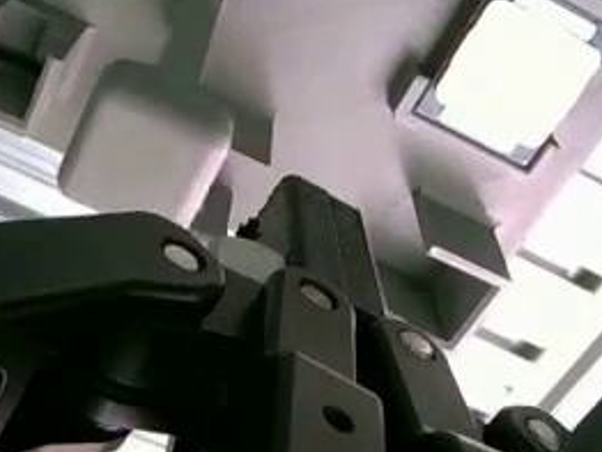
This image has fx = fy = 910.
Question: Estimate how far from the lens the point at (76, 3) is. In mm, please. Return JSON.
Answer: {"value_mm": 304}

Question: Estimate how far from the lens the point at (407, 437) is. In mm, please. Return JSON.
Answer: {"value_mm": 110}

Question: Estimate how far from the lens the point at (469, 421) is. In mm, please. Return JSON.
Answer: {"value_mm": 119}

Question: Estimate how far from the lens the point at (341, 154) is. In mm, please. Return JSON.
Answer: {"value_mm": 331}

